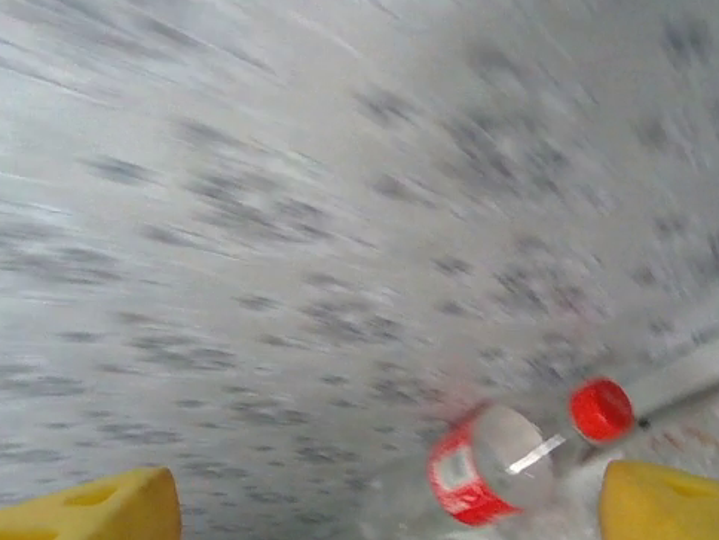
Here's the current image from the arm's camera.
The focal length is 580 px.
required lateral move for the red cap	Right.
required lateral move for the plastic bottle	Right.
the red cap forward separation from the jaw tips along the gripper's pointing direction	162 mm.
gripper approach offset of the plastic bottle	190 mm.
